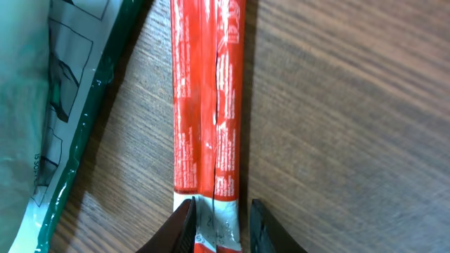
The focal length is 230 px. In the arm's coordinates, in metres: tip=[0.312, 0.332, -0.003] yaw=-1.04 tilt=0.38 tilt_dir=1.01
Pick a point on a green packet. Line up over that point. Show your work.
Green packet: at (91, 24)
Spot straight below the gripper: (222, 209)
Error right in the image: about -0.054 m
Error up in the image: about 0.077 m
Image right, in the arm's axes = (cos(yaw), sin(yaw)) = (cos(-1.04), sin(-1.04)) = (0.506, -0.862)
Image up, in the arm's axes = (-sin(yaw), cos(yaw)) = (0.862, 0.506)
Move = error right * image right + error up * image up = -0.054 * (0.506, -0.862) + 0.077 * (0.862, 0.506) = (0.039, 0.086) m
Target = tip + move = (0.312, 0.332) + (0.039, 0.086) = (0.351, 0.418) m
Length of the move = sqrt(0.039^2 + 0.086^2) = 0.094 m
Lined up before moving (within 0.02 m)? 0.094 >= 0.02, so no
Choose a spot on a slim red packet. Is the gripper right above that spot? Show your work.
Slim red packet: at (208, 20)
Spot straight below the gripper: (222, 209)
Error right in the image: about -0.005 m
Error up in the image: about 0.076 m
Image right, in the arm's axes = (cos(yaw), sin(yaw)) = (cos(-1.04), sin(-1.04)) = (0.506, -0.862)
Image up, in the arm's axes = (-sin(yaw), cos(yaw)) = (0.862, 0.506)
Move = error right * image right + error up * image up = -0.005 * (0.506, -0.862) + 0.076 * (0.862, 0.506) = (0.063, 0.043) m
Target = tip + move = (0.312, 0.332) + (0.063, 0.043) = (0.375, 0.375) m
Length of the move = sqrt(0.063^2 + 0.043^2) = 0.076 m
Lined up (within 0.02 m)? 0.076 >= 0.02, so no
